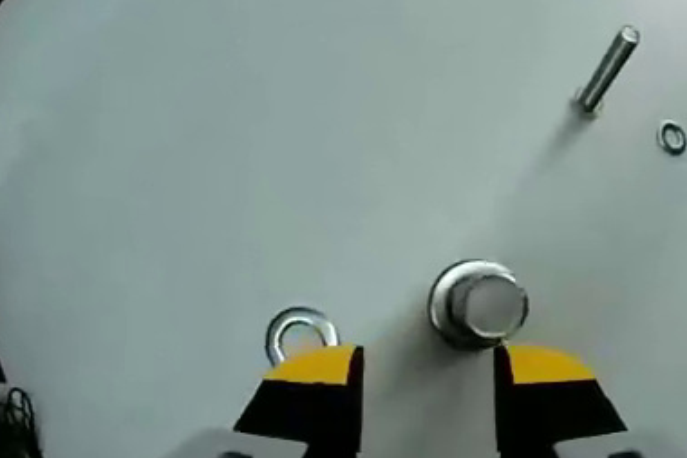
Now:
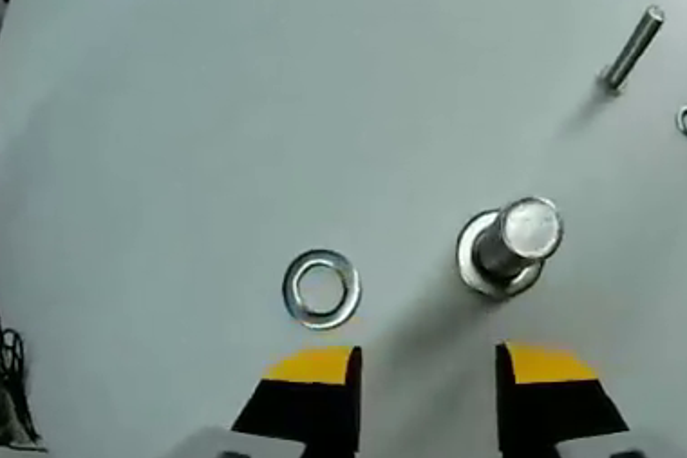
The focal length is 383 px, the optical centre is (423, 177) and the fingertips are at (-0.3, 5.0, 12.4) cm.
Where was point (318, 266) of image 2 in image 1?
[298, 324]
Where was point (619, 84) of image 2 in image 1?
[594, 106]
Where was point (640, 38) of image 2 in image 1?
[614, 60]
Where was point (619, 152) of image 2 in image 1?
[597, 179]
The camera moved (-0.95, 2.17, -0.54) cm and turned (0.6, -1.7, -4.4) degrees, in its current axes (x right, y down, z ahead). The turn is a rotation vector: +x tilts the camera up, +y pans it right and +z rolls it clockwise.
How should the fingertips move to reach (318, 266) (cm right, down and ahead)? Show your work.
Same point in image 1: (298, 324)
Lens distortion: too large to triangulate
Estimated depth ≈ 16.5 cm
Right of the camera ≈ -4.7 cm
Down from the camera ≈ 4.0 cm
Offset = (right, down, depth) - fingertips = (-4.7, 4.0, 16.5) - (-0.3, 5.0, 12.4) = (-4.4, -1.0, 4.1) cm
If I closed now, would that point be between the fingertips? no
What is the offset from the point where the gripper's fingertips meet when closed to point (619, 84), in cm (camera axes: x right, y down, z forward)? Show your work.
Same point in image 1: (594, 106)
Lens distortion: too large to triangulate
Estimated depth ≈ 18.0 cm
Right of the camera ≈ 10.4 cm
Down from the camera ≈ -5.0 cm
Offset = (right, down, depth) - fingertips = (10.4, -5.0, 18.0) - (-0.3, 5.0, 12.4) = (10.7, -10.0, 5.6) cm
If I closed now, would that point be between the fingertips? no
